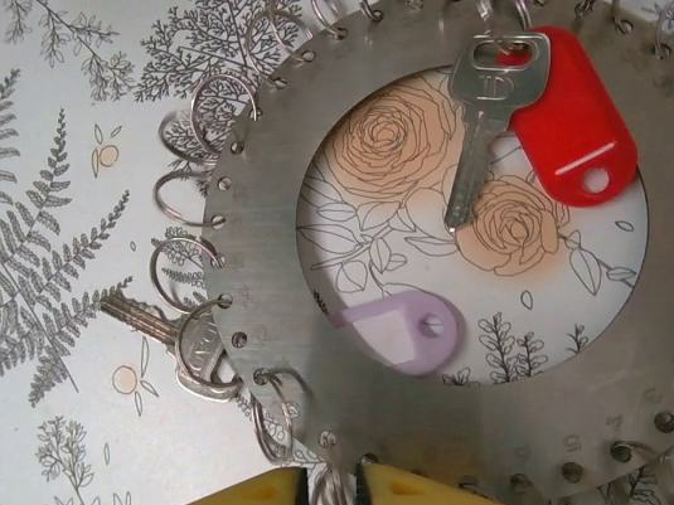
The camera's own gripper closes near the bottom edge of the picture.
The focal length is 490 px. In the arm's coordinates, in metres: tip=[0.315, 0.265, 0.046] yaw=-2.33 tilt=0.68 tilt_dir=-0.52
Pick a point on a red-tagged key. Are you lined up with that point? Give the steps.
Red-tagged key: at (576, 139)
Going straight down, the gripper lands at: (354, 471)
Error right in the picture ≈ 0.059 m
Error up in the picture ≈ 0.079 m
Picture right, in the arm's axes = (cos(yaw), sin(yaw)) = (cos(-2.33), sin(-2.33)) = (-0.688, -0.725)
Picture up, in the arm's axes = (-sin(yaw), cos(yaw)) = (0.725, -0.688)
Move = error right × picture right + error up × picture up = 0.059 × (-0.688, -0.725) + 0.079 × (0.725, -0.688) = (0.017, -0.097) m
Goal = tip + move = (0.315, 0.265) + (0.017, -0.097) = (0.332, 0.168) m
Length of the move = √(0.017² + (-0.097)²) = 0.098 m
Lined up (within 0.02 m)? 0.098 ≥ 0.02, so no
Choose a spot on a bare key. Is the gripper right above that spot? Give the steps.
Bare key: at (489, 91)
Going straight down, the gripper lands at: (354, 471)
Error right in the picture ≈ 0.040 m
Error up in the picture ≈ 0.097 m
Picture right, in the arm's axes = (cos(yaw), sin(yaw)) = (cos(-2.33), sin(-2.33)) = (-0.688, -0.725)
Picture up, in the arm's axes = (-sin(yaw), cos(yaw)) = (0.725, -0.688)
Move = error right × picture right + error up × picture up = 0.040 × (-0.688, -0.725) + 0.097 × (0.725, -0.688) = (0.043, -0.096) m
Goal = tip + move = (0.315, 0.265) + (0.043, -0.096) = (0.358, 0.169) m
Length of the move = √(0.043² + (-0.096)²) = 0.105 m
Lined up (within 0.02 m)? 0.105 ≥ 0.02, so no
